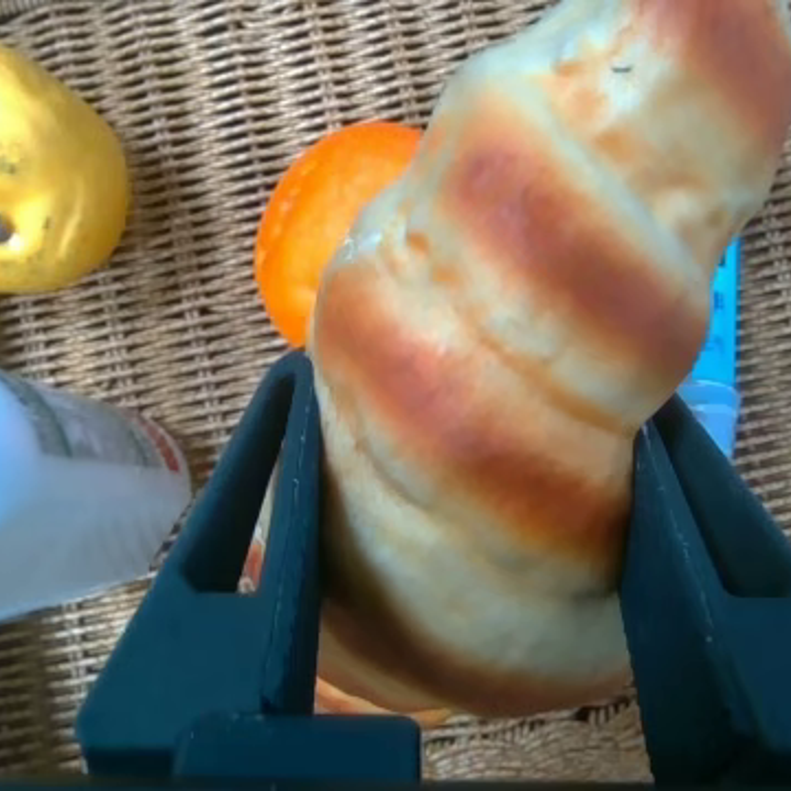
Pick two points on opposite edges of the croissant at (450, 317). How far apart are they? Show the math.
True span ≈ 5.0 cm
Edge pixels: (322, 281), (679, 383)
Apparent span = √((679 − 322)² + (383 − 281)²) = 371 px
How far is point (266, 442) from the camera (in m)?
0.101
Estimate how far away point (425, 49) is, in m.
0.258
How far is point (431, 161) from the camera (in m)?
0.091
